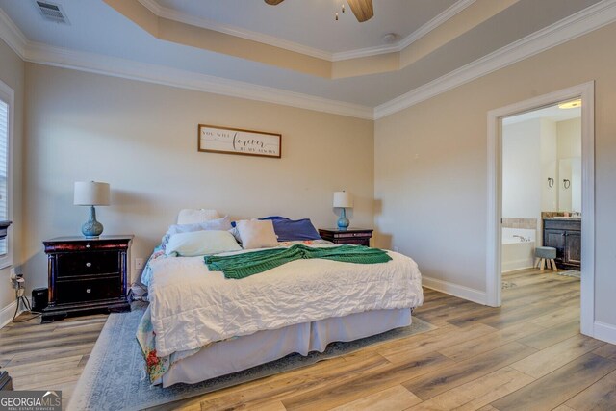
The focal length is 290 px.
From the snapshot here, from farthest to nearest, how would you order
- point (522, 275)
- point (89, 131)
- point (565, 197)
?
1. point (565, 197)
2. point (522, 275)
3. point (89, 131)

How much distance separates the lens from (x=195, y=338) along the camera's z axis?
1679mm

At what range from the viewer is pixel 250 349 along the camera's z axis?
1.93 metres

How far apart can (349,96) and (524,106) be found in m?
2.22

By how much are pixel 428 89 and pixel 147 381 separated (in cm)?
438

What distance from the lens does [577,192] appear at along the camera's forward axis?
18.0 feet

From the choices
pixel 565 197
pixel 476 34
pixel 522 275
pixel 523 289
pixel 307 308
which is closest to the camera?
pixel 307 308

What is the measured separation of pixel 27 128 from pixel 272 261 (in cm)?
310

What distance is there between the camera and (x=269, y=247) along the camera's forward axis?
2.98 m

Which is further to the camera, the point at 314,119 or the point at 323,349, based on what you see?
the point at 314,119

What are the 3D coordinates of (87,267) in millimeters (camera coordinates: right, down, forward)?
(-2231, 622, 2883)

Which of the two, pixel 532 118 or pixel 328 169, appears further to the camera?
pixel 532 118

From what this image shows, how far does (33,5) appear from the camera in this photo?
2449mm

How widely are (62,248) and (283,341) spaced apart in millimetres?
2391

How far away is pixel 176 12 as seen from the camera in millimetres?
2896

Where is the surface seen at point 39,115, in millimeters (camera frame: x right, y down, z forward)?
(-2894, -966, 3082)

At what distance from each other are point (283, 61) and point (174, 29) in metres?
1.20

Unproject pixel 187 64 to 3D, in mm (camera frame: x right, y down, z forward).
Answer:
(-1440, -1687, 3404)

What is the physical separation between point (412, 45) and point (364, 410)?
11.7 feet

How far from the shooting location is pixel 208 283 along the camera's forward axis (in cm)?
181

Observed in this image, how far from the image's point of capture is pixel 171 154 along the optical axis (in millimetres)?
3609

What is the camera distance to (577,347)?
227 centimetres

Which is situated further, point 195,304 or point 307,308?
point 307,308
